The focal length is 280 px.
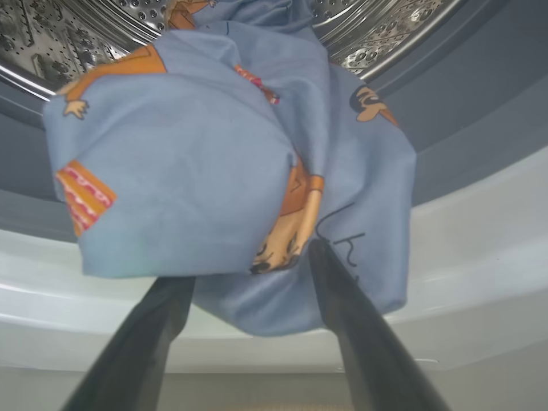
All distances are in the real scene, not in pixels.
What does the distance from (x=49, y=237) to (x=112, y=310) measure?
7.1cm

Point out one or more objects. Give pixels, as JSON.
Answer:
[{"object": "steel drum", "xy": [68, 39]}, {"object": "blue garment", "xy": [216, 172]}]

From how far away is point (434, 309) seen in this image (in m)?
0.136

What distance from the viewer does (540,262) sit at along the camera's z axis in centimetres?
10.9

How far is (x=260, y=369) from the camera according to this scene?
0.827 ft

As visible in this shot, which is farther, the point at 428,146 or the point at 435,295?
the point at 435,295

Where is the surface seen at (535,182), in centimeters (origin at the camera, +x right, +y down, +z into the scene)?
(7.8, -0.7, 8.3)

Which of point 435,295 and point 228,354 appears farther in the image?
point 228,354

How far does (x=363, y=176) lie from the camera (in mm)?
88

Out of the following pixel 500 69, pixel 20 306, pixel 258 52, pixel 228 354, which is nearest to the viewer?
pixel 500 69

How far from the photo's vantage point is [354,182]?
3.46 inches

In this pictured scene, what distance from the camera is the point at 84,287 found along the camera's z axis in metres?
0.147

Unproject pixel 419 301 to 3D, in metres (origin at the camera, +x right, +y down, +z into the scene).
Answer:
(0.070, 0.047, 0.137)

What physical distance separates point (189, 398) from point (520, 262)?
0.262 m

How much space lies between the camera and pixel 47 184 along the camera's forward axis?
103mm

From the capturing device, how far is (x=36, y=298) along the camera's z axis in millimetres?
145

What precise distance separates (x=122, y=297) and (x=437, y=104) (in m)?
0.179

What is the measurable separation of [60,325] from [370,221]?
176 mm
